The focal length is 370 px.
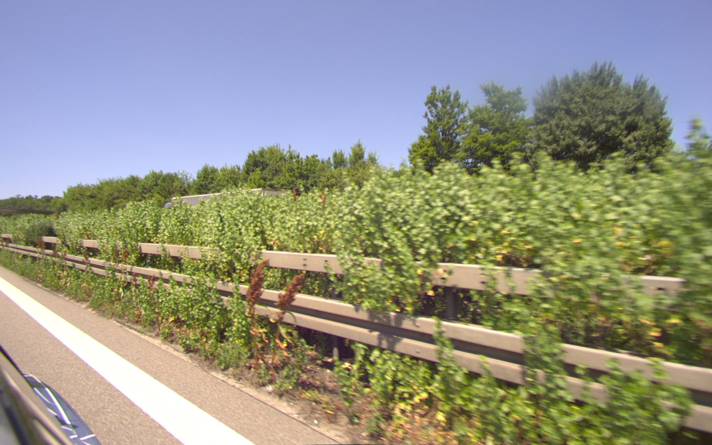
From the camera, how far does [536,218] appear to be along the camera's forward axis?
2.48m

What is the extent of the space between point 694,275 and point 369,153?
122 ft

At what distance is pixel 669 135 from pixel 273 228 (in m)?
25.1

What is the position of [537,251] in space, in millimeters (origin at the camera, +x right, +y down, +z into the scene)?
(1346, 211, 2658)

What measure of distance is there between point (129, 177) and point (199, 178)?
34988 millimetres

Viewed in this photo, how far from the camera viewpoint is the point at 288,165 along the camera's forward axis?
154 ft

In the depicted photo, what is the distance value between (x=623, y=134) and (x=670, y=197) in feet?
78.0

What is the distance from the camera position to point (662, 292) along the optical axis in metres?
1.97

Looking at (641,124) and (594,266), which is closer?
(594,266)

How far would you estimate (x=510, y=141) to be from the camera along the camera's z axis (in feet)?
85.4

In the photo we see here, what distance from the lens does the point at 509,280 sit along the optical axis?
2455 millimetres

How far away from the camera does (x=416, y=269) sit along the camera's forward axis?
117 inches

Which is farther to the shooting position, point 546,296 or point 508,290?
point 508,290

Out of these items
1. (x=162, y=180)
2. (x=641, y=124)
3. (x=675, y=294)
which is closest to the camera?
(x=675, y=294)

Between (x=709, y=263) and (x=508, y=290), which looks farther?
(x=508, y=290)

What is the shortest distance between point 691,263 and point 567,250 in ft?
2.40

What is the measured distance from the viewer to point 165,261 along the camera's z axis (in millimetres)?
8033

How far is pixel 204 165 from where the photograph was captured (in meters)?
56.2

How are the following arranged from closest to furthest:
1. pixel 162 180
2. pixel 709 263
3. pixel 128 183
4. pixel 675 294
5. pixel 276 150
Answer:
pixel 709 263, pixel 675 294, pixel 276 150, pixel 162 180, pixel 128 183

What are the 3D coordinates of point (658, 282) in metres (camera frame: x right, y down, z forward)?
(1.61, 0.31, 1.94)

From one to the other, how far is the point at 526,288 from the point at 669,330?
738 millimetres

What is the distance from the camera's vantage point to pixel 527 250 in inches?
101

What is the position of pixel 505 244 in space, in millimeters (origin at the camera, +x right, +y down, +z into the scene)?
(1132, 166, 2696)
